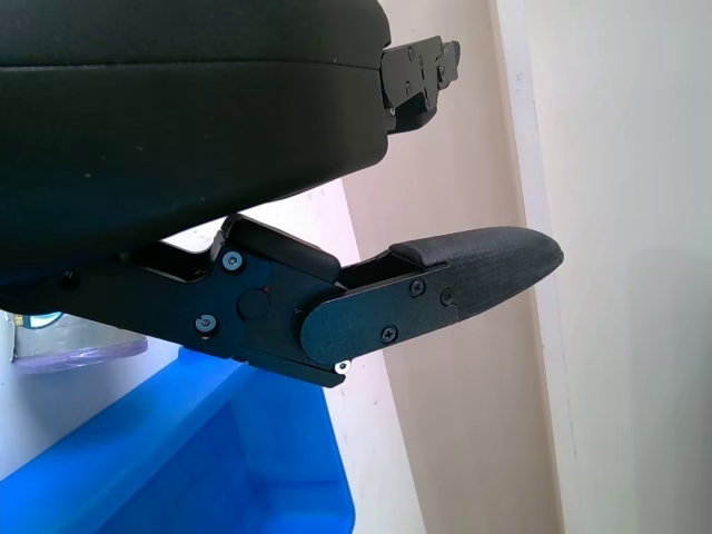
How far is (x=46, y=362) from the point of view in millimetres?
168

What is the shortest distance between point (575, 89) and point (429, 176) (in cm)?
20.3

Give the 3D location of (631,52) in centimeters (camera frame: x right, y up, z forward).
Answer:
(32.0, 24.3, 50.0)

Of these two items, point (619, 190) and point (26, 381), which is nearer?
point (26, 381)

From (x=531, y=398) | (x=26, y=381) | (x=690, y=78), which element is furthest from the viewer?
(x=531, y=398)

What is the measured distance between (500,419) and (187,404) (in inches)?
25.21

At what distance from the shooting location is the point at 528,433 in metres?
0.71

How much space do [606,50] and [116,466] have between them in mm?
610

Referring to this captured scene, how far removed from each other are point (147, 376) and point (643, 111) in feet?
1.93

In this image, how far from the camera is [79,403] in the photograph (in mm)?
207

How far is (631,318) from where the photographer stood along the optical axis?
60.2 cm

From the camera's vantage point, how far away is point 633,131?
1.727 feet

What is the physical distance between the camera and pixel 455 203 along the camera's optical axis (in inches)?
23.73

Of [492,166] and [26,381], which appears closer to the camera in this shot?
[26,381]

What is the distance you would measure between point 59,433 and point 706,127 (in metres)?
0.67

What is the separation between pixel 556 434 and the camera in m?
0.69

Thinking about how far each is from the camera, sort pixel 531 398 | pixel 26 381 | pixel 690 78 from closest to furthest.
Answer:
1. pixel 26 381
2. pixel 690 78
3. pixel 531 398

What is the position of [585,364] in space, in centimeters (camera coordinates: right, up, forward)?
(34.2, -15.1, 64.3)

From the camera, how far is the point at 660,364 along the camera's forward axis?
2.013 ft

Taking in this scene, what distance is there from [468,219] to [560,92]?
19.1cm

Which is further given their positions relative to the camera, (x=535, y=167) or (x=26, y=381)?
(x=535, y=167)

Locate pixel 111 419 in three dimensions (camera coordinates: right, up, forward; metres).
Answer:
(-0.112, -0.072, 0.199)

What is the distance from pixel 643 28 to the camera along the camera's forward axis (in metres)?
0.49
